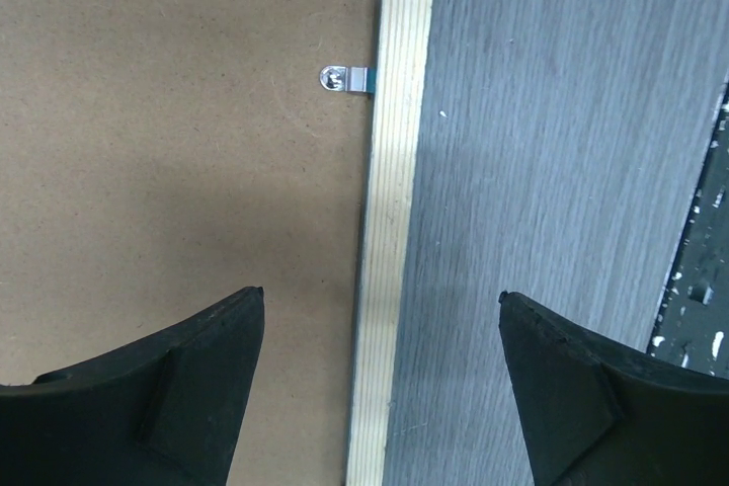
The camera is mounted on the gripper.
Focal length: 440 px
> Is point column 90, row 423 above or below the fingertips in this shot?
Below
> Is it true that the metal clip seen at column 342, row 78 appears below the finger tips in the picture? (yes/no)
No
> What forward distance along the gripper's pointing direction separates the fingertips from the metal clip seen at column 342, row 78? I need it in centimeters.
5.1 cm
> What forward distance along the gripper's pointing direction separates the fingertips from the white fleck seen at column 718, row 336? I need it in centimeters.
1.2 cm
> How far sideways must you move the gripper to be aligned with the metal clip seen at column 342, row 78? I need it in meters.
Left by 0.012 m
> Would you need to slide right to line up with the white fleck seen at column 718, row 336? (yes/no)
Yes
